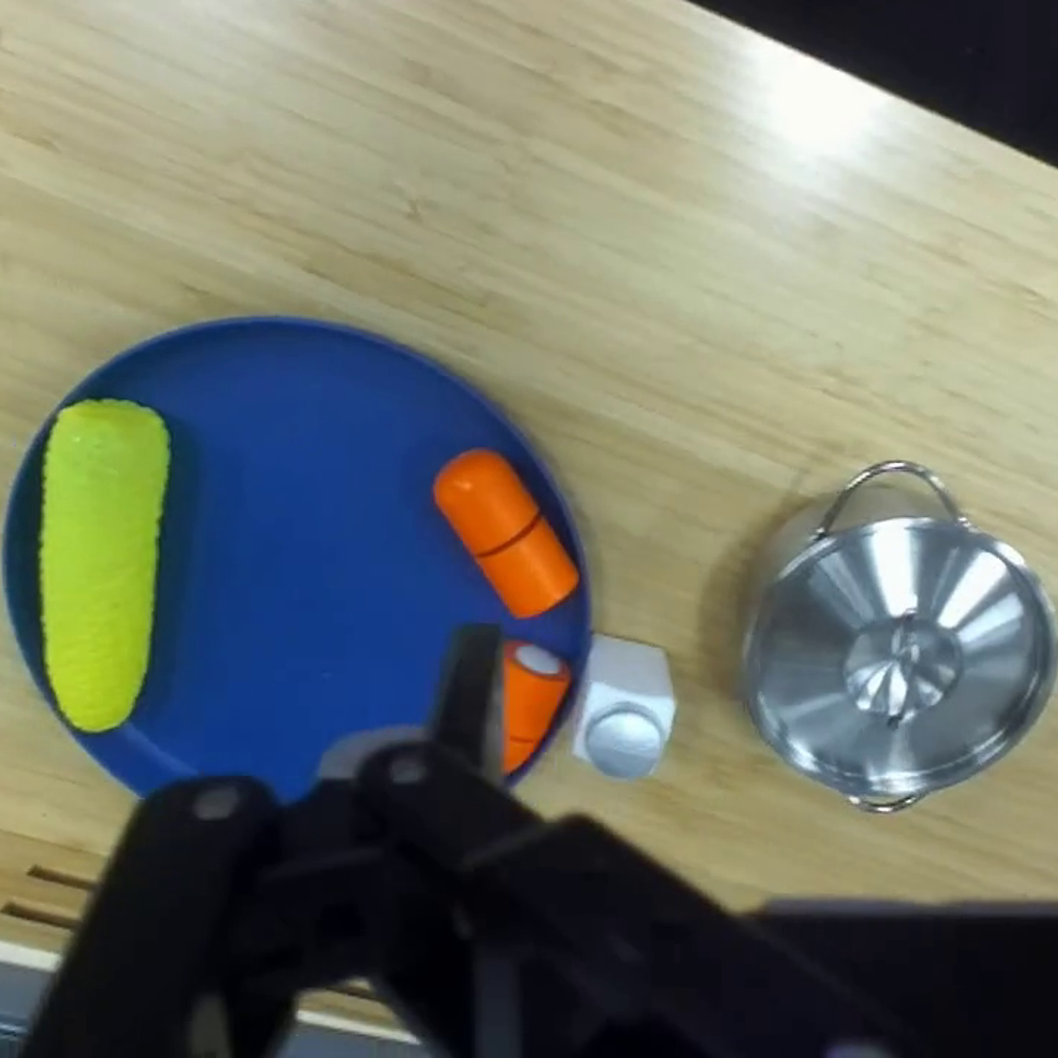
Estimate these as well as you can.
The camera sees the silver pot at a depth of 16.3 inches.
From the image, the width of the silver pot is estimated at 4.9 inches.
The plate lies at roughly 18.6 inches from the camera.
